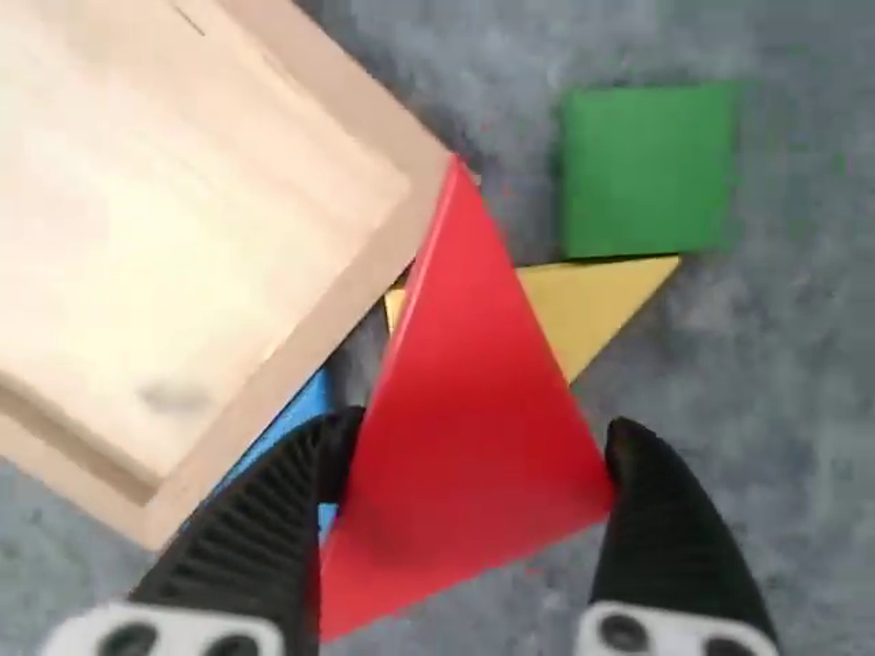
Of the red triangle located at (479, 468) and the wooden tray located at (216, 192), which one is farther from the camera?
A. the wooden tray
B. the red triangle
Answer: A
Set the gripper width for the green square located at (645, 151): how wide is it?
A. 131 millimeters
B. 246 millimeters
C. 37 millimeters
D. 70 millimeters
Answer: C
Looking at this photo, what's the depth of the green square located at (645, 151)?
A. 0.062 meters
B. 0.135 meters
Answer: B
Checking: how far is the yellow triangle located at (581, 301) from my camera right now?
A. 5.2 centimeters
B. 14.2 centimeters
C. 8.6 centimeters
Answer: B
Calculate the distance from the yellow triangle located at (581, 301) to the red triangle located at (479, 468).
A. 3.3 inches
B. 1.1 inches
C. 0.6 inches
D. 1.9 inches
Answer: D
